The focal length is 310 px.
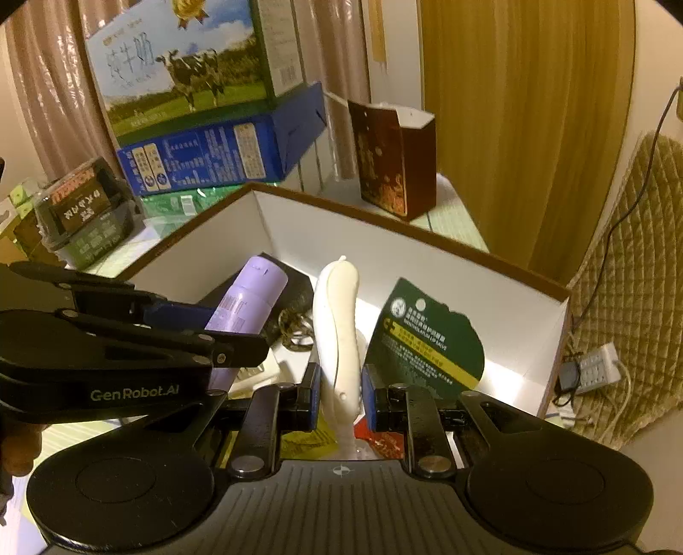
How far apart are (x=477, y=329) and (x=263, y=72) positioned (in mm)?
334

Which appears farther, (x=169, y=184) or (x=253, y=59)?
(x=169, y=184)

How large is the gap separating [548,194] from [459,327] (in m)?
0.592

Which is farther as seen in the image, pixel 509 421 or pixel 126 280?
pixel 126 280

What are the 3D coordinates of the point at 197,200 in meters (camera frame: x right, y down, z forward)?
(-0.205, -0.137, 0.413)

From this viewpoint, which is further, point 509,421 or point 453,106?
point 453,106

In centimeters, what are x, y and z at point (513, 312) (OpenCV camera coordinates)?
(13.6, 1.3, 22.3)

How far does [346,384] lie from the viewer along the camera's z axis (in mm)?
118

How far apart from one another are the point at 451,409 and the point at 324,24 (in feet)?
4.367

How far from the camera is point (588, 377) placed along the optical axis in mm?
479

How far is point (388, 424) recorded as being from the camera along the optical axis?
0.088 meters

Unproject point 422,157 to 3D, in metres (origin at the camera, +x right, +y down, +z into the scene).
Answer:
(0.110, -0.184, 0.386)

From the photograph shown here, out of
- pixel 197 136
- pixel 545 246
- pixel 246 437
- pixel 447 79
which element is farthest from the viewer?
pixel 545 246

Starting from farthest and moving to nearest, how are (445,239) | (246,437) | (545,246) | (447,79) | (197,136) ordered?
1. (545,246)
2. (447,79)
3. (197,136)
4. (445,239)
5. (246,437)

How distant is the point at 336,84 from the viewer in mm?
1062

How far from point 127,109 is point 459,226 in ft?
1.660

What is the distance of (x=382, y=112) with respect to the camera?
1.112 feet

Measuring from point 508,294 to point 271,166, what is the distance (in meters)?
0.301

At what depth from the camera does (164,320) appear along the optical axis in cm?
15.7

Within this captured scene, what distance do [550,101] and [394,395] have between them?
64.0 centimetres

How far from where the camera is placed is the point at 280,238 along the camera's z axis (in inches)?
14.89

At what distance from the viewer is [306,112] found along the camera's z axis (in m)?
0.416

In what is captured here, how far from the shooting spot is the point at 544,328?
0.208 meters
